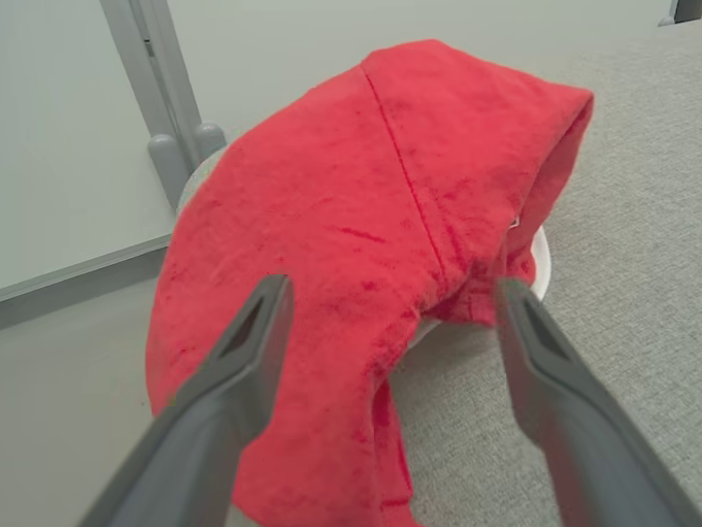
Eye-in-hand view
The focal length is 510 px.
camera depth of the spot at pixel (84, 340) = 76.7 cm
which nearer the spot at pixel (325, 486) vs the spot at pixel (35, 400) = The spot at pixel (325, 486)
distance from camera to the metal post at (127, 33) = 65.3 cm
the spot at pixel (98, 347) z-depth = 75.2 cm
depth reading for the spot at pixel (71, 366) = 72.9 cm
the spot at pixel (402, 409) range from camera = 19.4 cm
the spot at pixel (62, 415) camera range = 66.5 cm
